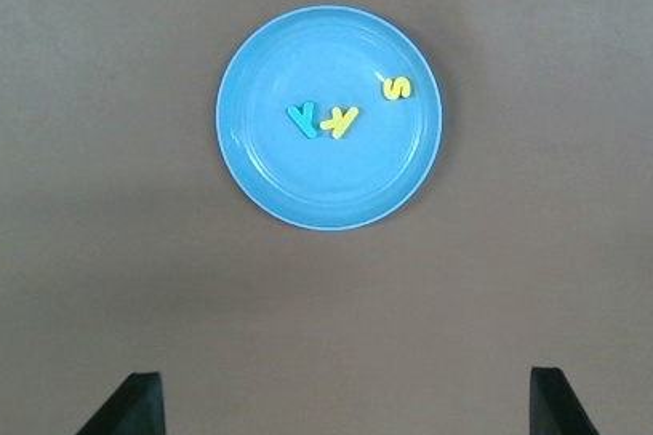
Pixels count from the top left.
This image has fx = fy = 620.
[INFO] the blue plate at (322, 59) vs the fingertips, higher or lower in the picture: higher
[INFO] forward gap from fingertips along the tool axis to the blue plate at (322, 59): 15.8 inches
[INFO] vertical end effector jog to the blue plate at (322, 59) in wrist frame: up by 4.2 inches
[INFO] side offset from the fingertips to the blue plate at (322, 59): left by 2.0 inches
